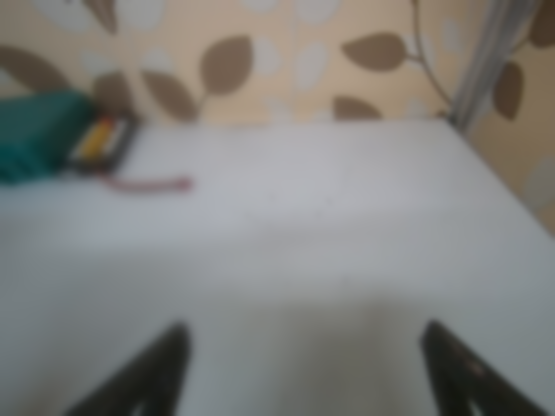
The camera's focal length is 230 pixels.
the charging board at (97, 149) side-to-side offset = 307 mm to the left.
